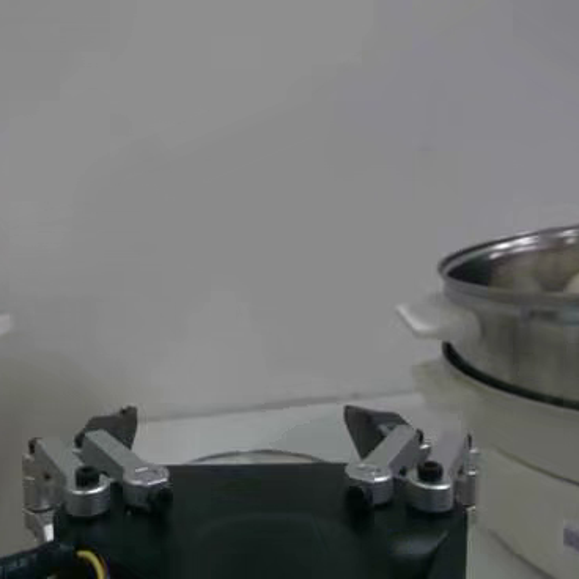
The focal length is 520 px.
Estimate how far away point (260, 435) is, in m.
0.68
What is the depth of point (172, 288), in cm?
74.8
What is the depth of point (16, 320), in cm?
79.8
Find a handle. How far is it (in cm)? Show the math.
Location: (442, 323)
Opposite edges: (401, 317), (477, 317)
Size in the image = 477 - 401 = 76 px
True size ≈ 5.6 cm
Distance from the camera = focal length · true size / size in the image = 520 · 5.6 / 76 = 38.3 cm
